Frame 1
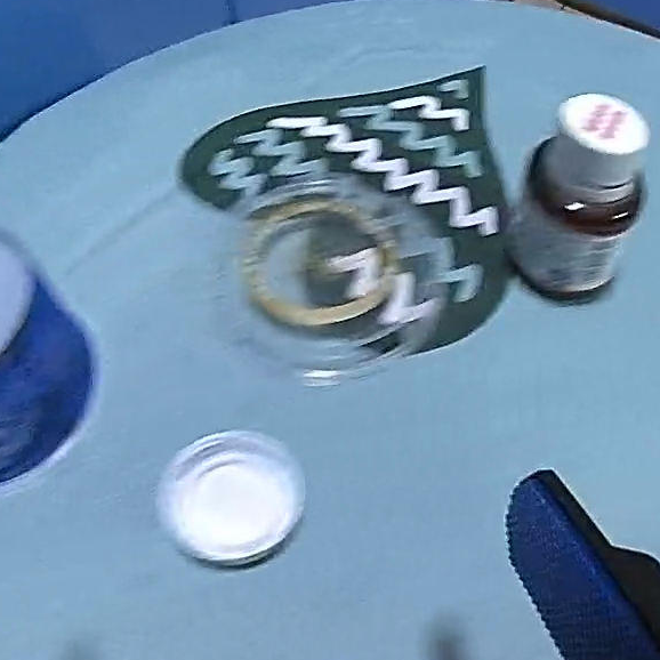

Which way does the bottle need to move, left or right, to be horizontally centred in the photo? left
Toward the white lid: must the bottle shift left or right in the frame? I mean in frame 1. left
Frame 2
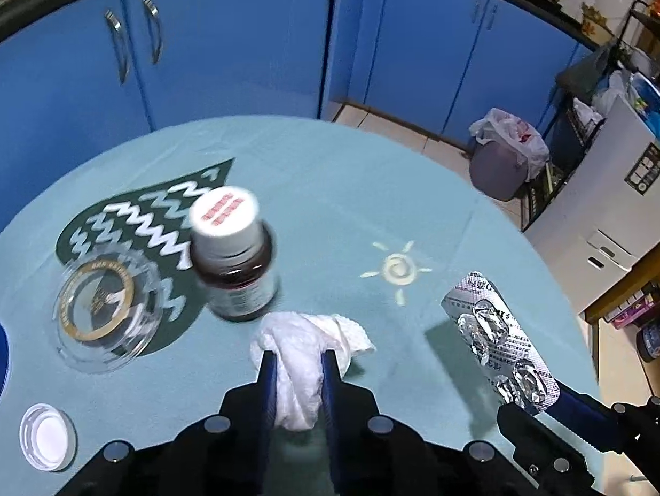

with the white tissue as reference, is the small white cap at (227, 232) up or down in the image up
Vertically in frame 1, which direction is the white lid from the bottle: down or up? down
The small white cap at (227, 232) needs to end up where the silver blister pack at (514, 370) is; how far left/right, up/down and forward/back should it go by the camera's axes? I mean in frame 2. right by 0.128 m; down by 0.061 m; back by 0.010 m
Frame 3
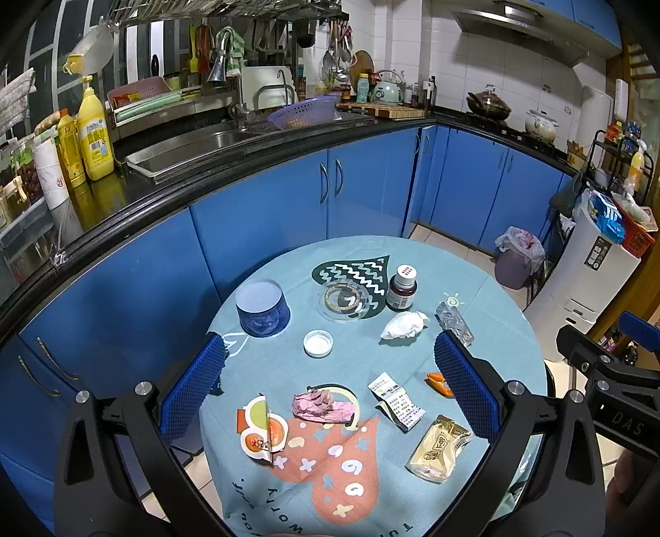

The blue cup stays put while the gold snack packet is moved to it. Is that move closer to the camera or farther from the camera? farther
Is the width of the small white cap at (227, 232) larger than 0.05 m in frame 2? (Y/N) N
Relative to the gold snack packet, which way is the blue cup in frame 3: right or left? left
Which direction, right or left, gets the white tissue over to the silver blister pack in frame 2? right
